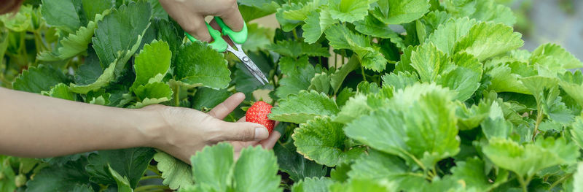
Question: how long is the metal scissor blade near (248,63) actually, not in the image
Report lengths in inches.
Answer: 2.8

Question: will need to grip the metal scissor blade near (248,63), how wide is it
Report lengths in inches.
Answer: 0.5

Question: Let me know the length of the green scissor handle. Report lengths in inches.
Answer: 3.2

